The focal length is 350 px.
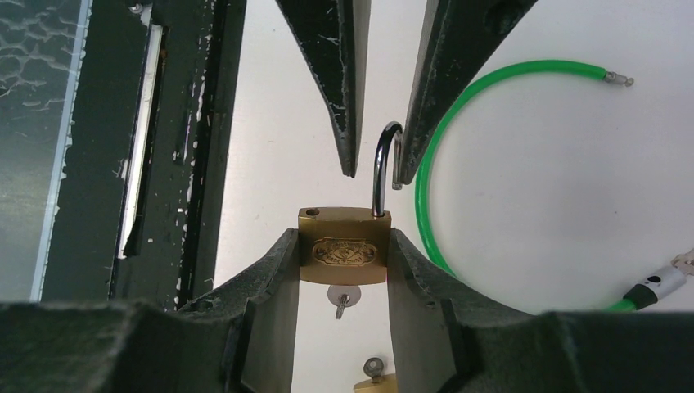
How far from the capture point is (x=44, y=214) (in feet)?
1.056

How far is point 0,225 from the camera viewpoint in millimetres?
318

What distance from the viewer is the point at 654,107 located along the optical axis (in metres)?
0.387

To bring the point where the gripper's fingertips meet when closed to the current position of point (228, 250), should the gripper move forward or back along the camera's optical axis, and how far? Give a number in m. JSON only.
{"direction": "forward", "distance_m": 0.186}

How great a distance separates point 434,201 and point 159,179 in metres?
0.268

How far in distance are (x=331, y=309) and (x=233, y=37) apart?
293 millimetres

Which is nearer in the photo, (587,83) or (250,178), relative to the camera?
(250,178)

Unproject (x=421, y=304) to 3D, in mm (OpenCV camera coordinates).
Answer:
(16, 24, 77)

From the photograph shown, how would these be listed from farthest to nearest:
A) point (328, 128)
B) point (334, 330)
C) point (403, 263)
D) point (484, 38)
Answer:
point (328, 128) → point (334, 330) → point (403, 263) → point (484, 38)

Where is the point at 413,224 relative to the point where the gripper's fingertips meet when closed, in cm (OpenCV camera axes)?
(6.5, 1.1, 20.1)

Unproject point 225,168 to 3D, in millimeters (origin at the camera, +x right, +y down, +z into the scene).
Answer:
(-123, -28, 347)

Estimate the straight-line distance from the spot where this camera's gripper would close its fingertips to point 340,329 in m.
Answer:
0.214

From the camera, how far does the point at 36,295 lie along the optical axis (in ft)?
1.029

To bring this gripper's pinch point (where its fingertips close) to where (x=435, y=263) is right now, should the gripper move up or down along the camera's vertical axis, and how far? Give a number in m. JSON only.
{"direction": "down", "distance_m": 0.048}

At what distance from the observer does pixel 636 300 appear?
34.4 cm

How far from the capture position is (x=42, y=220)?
1.054 ft

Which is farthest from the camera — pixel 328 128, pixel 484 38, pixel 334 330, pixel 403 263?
pixel 328 128

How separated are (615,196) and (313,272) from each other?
37.4 cm

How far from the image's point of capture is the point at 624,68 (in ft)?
1.278

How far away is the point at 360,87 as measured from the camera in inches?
4.56

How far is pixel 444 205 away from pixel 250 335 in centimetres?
31.5

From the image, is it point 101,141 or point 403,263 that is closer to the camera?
point 403,263

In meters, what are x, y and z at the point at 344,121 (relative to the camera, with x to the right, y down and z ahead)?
(-0.002, -0.024, 0.114)

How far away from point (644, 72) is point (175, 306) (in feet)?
1.806

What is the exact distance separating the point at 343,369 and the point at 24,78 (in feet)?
1.350

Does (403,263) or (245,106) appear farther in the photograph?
(245,106)

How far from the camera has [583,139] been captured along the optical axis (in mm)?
376
